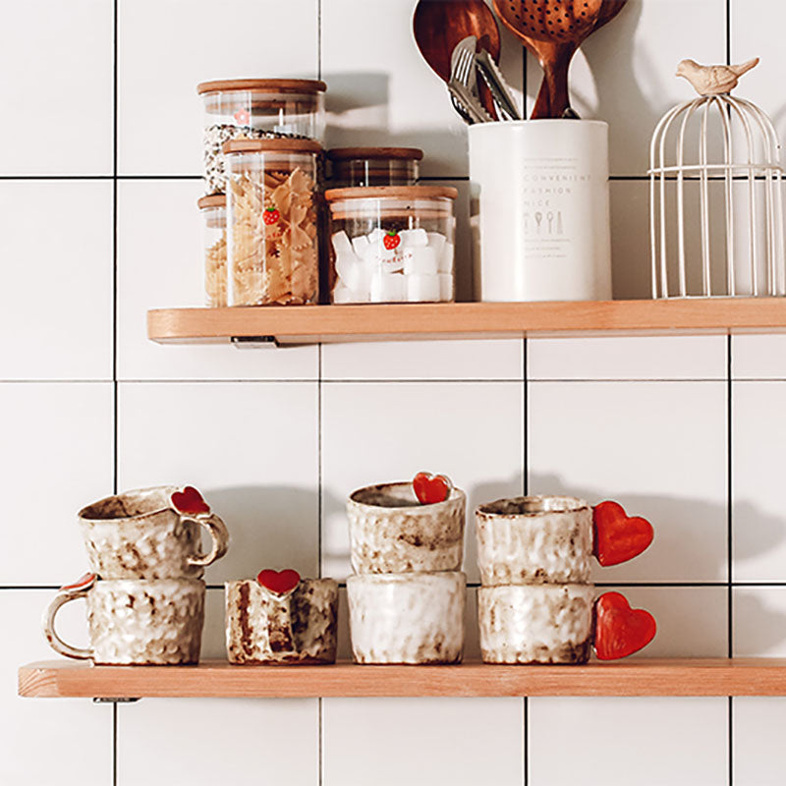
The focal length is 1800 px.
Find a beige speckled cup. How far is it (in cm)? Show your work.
Position in the image: (136, 622)
Edge pixels: (43, 626), (202, 618)
Apparent size = sqrt((202 - 43)**2 + (626 - 618)**2) = 159 px
Real size ~ 12.2 cm
Depth = focal length * real size / apparent size = 1800 * 12.2 / 159 = 138.1 cm
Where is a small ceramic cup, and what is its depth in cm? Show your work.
Position in the image: (558, 625)
Edge pixels: (479, 621), (654, 627)
Apparent size = sqrt((654 - 479)**2 + (627 - 621)**2) = 175 px
Real size ~ 13.3 cm
Depth = focal length * real size / apparent size = 1800 * 13.3 / 175 = 136.8 cm
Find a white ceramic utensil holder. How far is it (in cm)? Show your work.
Position in the image: (541, 210)
Edge pixels: (535, 120), (545, 299)
Apparent size = sqrt((545 - 535)**2 + (299 - 120)**2) = 179 px
Real size ~ 13.7 cm
Depth = focal length * real size / apparent size = 1800 * 13.7 / 179 = 137.8 cm
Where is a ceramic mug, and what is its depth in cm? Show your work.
Position in the image: (552, 539)
Edge pixels: (477, 543), (650, 532)
Apparent size = sqrt((650 - 477)**2 + (543 - 532)**2) = 173 px
Real size ~ 13.2 cm
Depth = focal length * real size / apparent size = 1800 * 13.2 / 173 = 137.3 cm
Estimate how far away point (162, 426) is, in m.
1.489
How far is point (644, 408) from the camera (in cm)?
148.5
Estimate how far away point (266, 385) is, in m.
1.490
